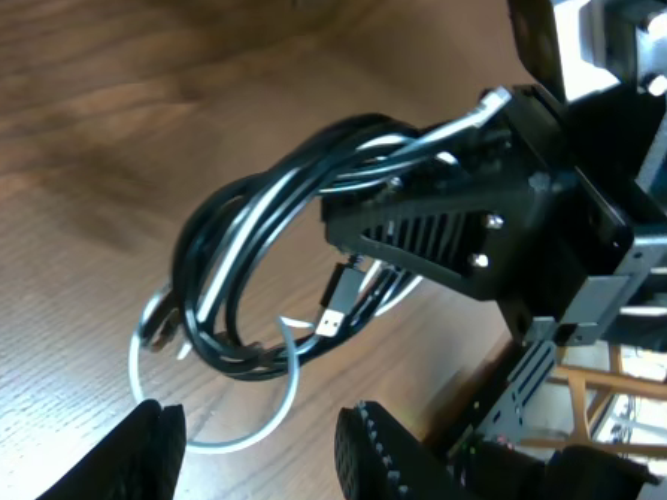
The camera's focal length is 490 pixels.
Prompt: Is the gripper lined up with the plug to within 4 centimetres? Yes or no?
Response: no

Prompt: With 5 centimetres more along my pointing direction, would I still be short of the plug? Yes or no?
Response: yes

